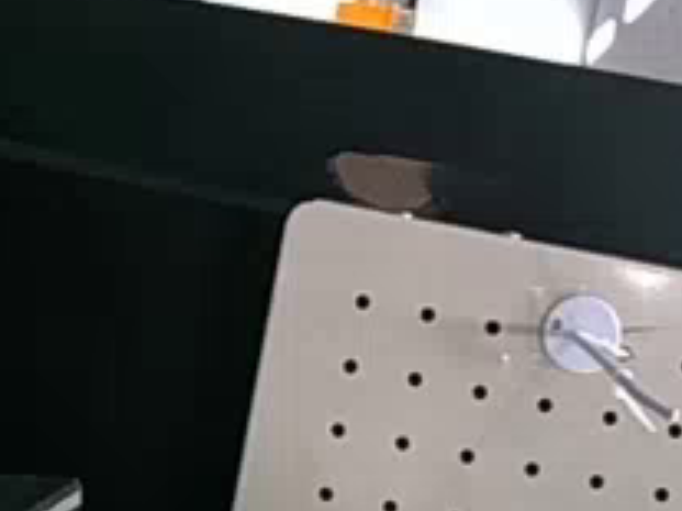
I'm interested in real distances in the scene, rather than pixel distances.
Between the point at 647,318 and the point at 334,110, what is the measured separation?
17.6 cm

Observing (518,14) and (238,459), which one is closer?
(238,459)

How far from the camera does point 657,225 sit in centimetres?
32.5

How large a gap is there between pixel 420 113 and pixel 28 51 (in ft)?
0.670

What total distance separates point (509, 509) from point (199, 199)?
0.205m

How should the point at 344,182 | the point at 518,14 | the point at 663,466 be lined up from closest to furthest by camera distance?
the point at 663,466
the point at 344,182
the point at 518,14

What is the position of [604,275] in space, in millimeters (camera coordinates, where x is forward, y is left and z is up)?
(305, -117, -9)

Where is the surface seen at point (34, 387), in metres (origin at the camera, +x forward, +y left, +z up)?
(0.372, 0.150, -0.065)

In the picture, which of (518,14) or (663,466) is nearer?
(663,466)

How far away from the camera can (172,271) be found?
1.179 feet

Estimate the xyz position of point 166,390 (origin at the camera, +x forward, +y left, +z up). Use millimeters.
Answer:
(360, 84, -66)

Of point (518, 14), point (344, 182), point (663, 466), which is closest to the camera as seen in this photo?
point (663, 466)

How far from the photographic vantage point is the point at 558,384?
309 mm

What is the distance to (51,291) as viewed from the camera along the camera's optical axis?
37.1 cm

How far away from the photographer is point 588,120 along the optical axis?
32.7 cm

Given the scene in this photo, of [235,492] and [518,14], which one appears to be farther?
[518,14]

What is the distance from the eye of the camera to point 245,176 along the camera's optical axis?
0.356m

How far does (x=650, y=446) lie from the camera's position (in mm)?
305

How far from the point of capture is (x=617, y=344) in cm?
30.3

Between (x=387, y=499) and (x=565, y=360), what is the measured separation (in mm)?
101

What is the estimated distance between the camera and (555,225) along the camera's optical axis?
336 millimetres

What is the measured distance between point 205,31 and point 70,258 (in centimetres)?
13.2

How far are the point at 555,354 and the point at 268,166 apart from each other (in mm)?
162
